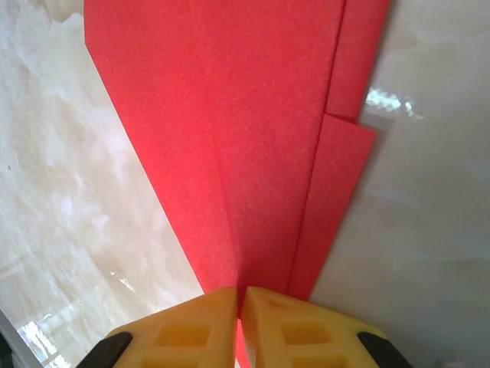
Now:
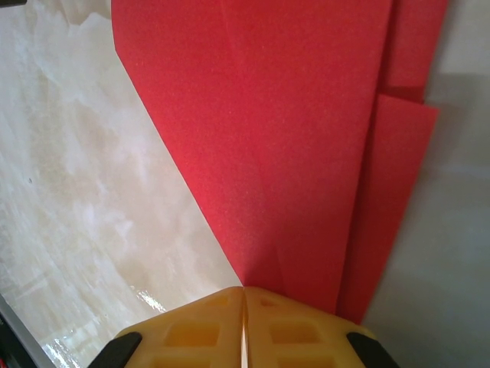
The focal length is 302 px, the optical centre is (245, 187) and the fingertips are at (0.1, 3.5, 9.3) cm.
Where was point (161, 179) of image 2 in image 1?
[136, 177]
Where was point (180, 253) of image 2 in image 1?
[152, 249]
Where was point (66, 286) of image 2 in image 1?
[43, 272]
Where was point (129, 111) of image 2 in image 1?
[106, 110]
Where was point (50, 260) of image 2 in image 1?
[27, 246]
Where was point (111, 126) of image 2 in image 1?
[90, 123]
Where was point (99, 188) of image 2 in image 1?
[77, 181]
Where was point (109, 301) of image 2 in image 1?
[85, 290]
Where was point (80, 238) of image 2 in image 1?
[57, 228]
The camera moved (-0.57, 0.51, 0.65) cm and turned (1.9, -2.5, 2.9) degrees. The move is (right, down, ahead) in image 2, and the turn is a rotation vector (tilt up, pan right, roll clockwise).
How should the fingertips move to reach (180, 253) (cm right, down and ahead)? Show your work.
Match in image 1: (152, 249)
Lens distortion: small
Corrected for the turn = (152, 249) rotated by (-1.9, 2.5, -2.9) degrees = (169, 263)
Parallax in x = 169 − 180 = -11 px
Pixels from centre = 169 − 245 = -76 px
Depth = (focal length × move right − pixels from centre × move ahead) ÷ parallax = (302 × (-0.57) − (-76) × 0.65) ÷ (-11) = (-172.14 − (-49.4)) ÷ (-11) = -122.74 ÷ (-11) = 11.2 cm
Right of the camera = (x − centre x) × depth ÷ focal length = (180 − 245) × 11.2 ÷ 302 = -2.4 cm
Down from the camera = (y − centre y) × depth ÷ focal length = (253 − 187) × 11.2 ÷ 302 = 2.4 cm
Offset = (right, down, depth) − fingertips = (-2.4, 2.4, 11.2) − (0.1, 3.5, 9.3) = (-2.5, -1.1, 1.9) cm
Is that point where the fingertips would close? no
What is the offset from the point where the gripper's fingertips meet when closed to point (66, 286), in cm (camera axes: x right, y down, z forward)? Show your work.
Match in image 1: (43, 272)
Lens distortion: small
Corrected for the turn = (43, 272) rotated by (-1.9, 2.5, -2.9) degrees = (64, 290)
Parallax in y = 290 − 286 = 4 px, too small to triangulate
Depth by eye ≈ 18.5 cm
Right of the camera = (x − centre x) × depth ÷ focal length = (66 − 245) × 18.5 ÷ 302 = -11.0 cm
Down from the camera = (y − centre y) × depth ÷ focal length = (286 − 187) × 18.5 ÷ 302 = 6.1 cm
Offset = (right, down, depth) − fingertips = (-11.0, 6.1, 18.5) − (0.1, 3.5, 9.3) = (-11.1, 2.6, 9.2) cm
Is that point where the fingertips would close? no
